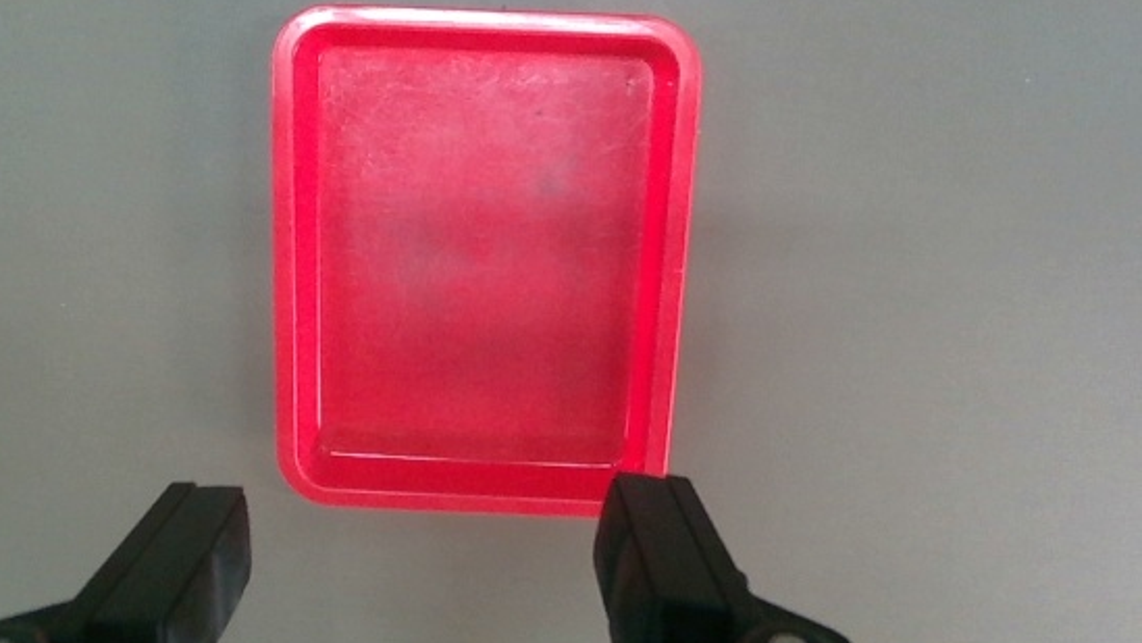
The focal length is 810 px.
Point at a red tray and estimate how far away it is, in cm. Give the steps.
Location: (483, 169)
Endpoints: (471, 511), (488, 14)
Size in pixels = sqrt((488 - 471)**2 + (511 - 14)**2) = 497 px
Physical size ~ 33.2 cm
Distance from the camera = focal length * physical size / size in pixels = 810 * 33.2 / 497 = 54.1 cm
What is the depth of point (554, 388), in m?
0.56
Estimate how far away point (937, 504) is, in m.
0.57
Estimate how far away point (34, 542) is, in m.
0.60
